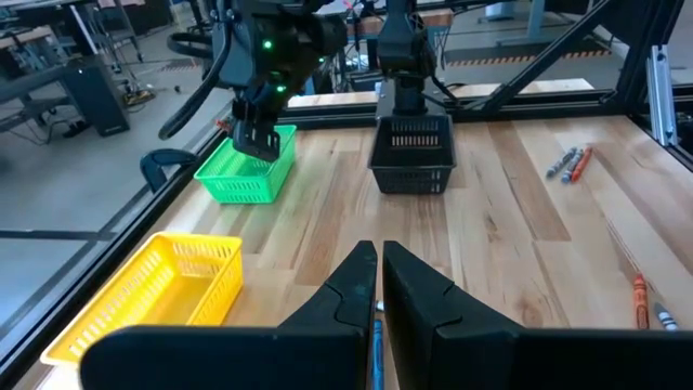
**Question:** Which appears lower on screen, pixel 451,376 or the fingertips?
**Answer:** Pixel 451,376.

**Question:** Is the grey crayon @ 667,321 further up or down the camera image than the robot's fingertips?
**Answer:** Down.

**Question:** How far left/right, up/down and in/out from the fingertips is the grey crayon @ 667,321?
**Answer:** Right by 26.3cm, then down by 14.6cm, then forward by 14.9cm.

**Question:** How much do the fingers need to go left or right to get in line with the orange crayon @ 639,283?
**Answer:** Right by 26.4cm.

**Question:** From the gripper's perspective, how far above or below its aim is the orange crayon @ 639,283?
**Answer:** Down by 13.2cm.

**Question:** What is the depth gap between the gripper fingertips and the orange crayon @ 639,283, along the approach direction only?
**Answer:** 18.5cm.

